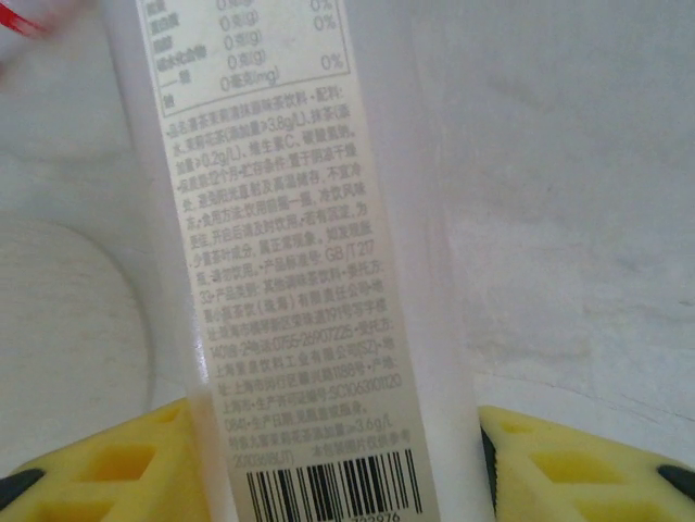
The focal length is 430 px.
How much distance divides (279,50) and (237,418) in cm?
5.8

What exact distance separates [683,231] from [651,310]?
4.5 cm

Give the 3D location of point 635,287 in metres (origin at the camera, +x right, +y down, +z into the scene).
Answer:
(0.158, 0.014, 0.228)

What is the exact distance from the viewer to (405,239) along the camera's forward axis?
6.7cm

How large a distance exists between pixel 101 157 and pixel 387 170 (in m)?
0.317

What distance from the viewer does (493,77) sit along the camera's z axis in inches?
9.95

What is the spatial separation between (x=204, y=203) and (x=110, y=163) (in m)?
0.294

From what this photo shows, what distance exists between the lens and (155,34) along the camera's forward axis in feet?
0.220

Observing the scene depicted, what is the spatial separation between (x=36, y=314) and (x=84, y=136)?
0.139m

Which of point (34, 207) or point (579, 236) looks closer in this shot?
point (579, 236)

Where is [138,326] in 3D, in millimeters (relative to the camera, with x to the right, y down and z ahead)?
(-143, 45, 298)

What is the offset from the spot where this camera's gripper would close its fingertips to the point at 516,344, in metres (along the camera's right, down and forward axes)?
(0.097, 0.011, 0.148)

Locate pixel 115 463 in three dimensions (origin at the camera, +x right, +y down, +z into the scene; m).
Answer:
(-0.038, 0.034, 0.071)

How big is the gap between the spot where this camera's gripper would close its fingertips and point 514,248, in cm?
18.5

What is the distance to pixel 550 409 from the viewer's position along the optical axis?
0.769 ft

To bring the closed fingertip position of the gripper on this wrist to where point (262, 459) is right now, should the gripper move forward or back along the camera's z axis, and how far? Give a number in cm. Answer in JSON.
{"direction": "back", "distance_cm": 2.5}

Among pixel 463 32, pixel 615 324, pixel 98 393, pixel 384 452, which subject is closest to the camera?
pixel 384 452

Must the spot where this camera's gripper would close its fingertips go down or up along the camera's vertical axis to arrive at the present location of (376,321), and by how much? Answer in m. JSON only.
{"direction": "up", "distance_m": 0.026}

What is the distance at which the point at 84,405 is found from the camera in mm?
303

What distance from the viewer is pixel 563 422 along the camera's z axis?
0.232m

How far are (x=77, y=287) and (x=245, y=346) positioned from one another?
0.303m

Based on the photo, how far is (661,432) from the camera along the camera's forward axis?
221 mm

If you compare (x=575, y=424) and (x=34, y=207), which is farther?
(x=34, y=207)

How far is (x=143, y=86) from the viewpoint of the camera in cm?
6.8

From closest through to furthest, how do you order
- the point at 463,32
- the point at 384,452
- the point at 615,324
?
1. the point at 384,452
2. the point at 615,324
3. the point at 463,32

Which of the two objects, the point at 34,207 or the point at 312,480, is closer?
the point at 312,480

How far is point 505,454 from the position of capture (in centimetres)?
7.4
